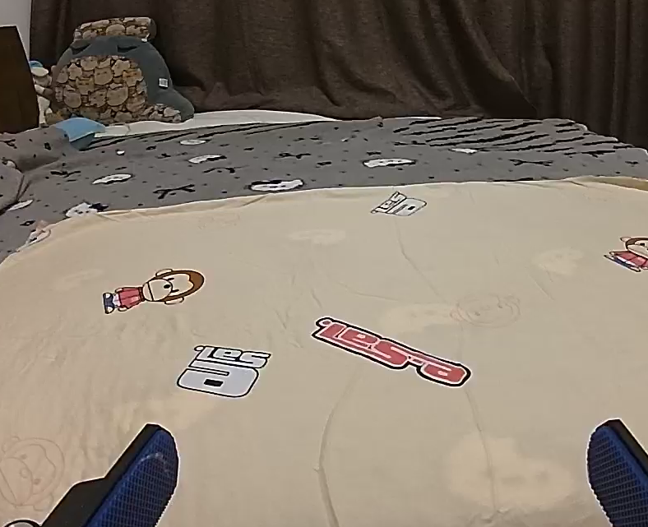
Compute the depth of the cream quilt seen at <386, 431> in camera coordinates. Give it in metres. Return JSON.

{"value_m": 0.32}

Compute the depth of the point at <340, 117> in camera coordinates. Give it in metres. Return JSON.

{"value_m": 1.66}

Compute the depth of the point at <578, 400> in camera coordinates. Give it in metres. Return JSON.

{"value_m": 0.32}

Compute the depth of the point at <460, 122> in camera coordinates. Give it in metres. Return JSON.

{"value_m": 1.40}

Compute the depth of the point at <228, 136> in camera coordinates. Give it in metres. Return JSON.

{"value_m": 1.37}

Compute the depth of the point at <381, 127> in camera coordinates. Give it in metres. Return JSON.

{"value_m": 1.28}

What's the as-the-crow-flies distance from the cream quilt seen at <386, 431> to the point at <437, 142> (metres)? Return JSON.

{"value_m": 0.96}

